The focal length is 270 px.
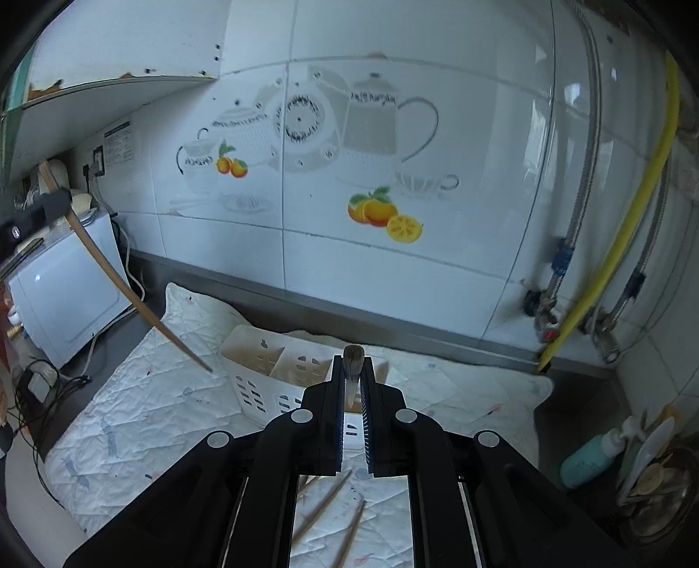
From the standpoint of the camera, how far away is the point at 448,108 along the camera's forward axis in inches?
9.15

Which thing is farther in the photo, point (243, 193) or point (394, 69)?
point (243, 193)

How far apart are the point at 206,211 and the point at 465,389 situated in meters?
0.53

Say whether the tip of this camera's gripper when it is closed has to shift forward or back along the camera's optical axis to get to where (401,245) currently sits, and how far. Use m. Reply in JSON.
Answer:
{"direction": "forward", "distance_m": 0.216}

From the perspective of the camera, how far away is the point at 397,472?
2.55 inches

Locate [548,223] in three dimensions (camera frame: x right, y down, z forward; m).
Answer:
(0.251, -0.092, 0.260)

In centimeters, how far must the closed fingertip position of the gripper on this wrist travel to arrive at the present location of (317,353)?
19.7

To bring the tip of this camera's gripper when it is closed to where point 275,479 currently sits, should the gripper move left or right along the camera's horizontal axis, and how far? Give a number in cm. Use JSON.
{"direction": "left", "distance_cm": 1.9}

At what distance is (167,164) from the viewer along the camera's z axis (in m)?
0.38

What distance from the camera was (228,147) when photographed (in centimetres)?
33.1

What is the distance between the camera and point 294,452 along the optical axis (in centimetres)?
6.5

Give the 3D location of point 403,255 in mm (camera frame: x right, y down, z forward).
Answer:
(72, -56, 351)

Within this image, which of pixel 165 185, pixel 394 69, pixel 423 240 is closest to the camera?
pixel 394 69

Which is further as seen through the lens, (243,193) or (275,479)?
(243,193)

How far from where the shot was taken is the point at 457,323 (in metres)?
0.38

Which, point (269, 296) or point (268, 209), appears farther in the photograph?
point (269, 296)

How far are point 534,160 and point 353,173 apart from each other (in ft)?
0.74

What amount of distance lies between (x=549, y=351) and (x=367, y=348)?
300 millimetres

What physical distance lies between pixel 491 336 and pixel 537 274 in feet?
0.41

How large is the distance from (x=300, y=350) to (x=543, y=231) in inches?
13.54

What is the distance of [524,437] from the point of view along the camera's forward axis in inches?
13.38

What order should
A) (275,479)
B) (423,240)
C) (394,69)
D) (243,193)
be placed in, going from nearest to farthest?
(275,479)
(394,69)
(423,240)
(243,193)

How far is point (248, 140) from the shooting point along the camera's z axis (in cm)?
31.9

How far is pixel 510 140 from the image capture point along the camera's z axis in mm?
227

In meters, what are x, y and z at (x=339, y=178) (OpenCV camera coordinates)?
(-0.012, -0.151, 0.320)

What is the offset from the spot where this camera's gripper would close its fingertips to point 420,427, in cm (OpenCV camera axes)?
(2.0, 0.3, -5.7)

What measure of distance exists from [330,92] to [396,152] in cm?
11.3
